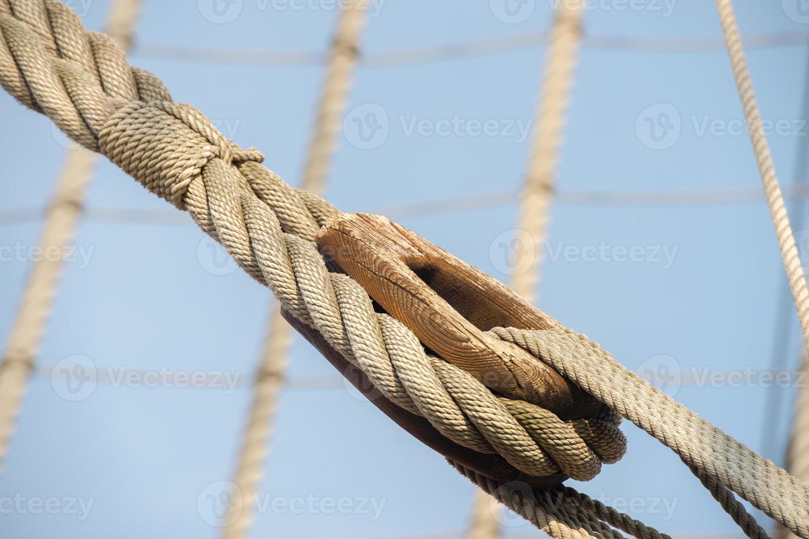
Prompt: I'd like the distance from the camera to the wooden pulley block near (x=445, y=328).
Response: Roughly 850 mm

Prompt: Distance of the rope knot near (x=166, y=147) from the lens?
Response: Roughly 946 mm

Prompt: What depth does the camera see the surface at (x=147, y=86) at?
Response: Roughly 1009 mm

Prompt: How far is the surface at (x=267, y=256) from where the picture was taken?
Response: Roughly 894 mm

